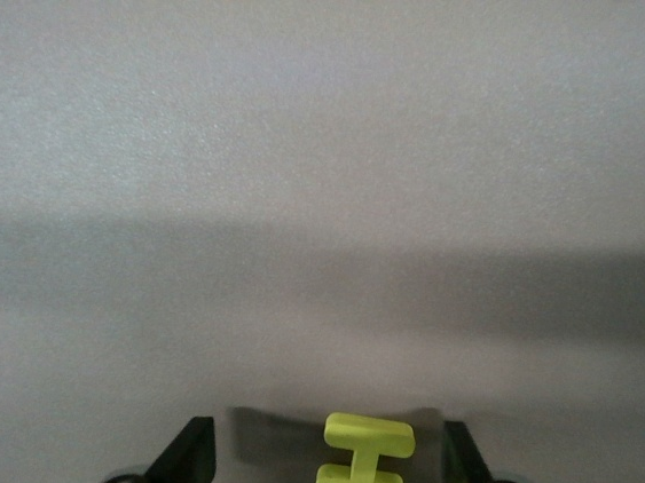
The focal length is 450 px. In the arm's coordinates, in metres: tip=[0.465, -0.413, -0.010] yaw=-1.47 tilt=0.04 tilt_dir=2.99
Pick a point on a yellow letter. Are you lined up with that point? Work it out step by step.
Yellow letter: at (364, 460)
Going straight down, the gripper lands at: (328, 447)
Gap right in the picture ≈ 0.013 m
Gap up in the picture ≈ 0.002 m
Picture right, in the arm's axes = (cos(yaw), sin(yaw)) = (cos(-1.47), sin(-1.47)) = (0.101, -0.995)
Picture up, in the arm's axes = (-sin(yaw), cos(yaw)) = (0.995, 0.101)
Move = gap right × picture right + gap up × picture up = 0.013 × (0.101, -0.995) + 0.002 × (0.995, 0.101) = (0.003, -0.013) m
Goal = tip + move = (0.465, -0.413) + (0.003, -0.013) = (0.468, -0.426) m
Distance to move = √(0.003² + (-0.013)²) = 0.013 m
Lined up (within 0.02 m)? 0.013 < 0.02, so yes
